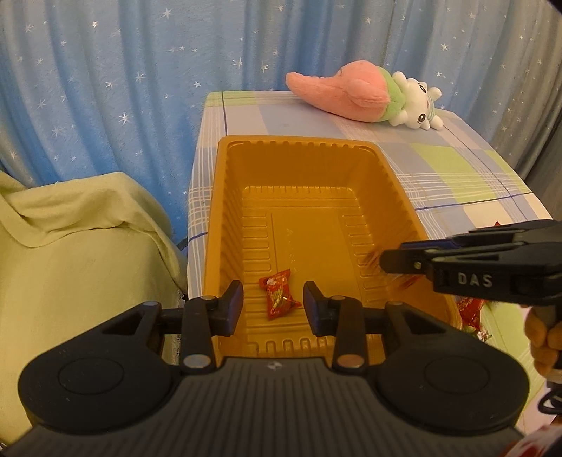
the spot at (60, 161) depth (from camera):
65.0 cm
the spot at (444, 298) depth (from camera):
19.2 cm
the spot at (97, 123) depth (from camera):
61.6 cm
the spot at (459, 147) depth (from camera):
51.5 cm
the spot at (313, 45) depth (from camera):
62.3 cm
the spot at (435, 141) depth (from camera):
51.2 cm
